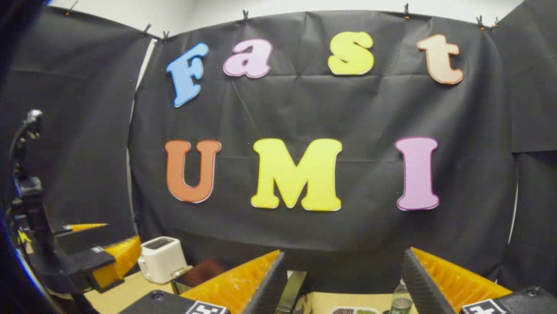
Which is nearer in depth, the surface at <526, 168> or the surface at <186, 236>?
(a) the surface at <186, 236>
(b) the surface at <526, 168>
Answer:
b
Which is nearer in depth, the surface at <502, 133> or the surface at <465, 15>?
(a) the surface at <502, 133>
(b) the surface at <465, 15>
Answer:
a
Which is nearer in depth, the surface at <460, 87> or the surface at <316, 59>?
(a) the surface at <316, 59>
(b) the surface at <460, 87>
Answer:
b
